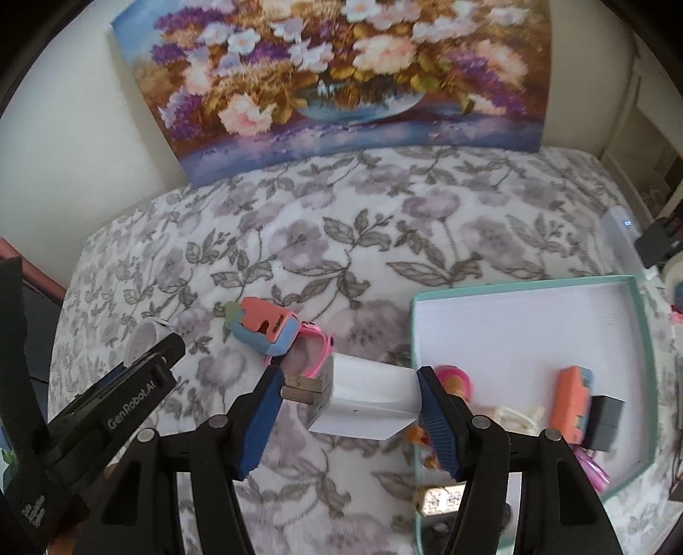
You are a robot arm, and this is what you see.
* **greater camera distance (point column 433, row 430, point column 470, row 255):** point column 470, row 255
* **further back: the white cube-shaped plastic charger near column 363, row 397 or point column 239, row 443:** the white cube-shaped plastic charger near column 363, row 397
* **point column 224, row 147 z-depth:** 0.327 m
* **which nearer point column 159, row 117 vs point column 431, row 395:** point column 431, row 395
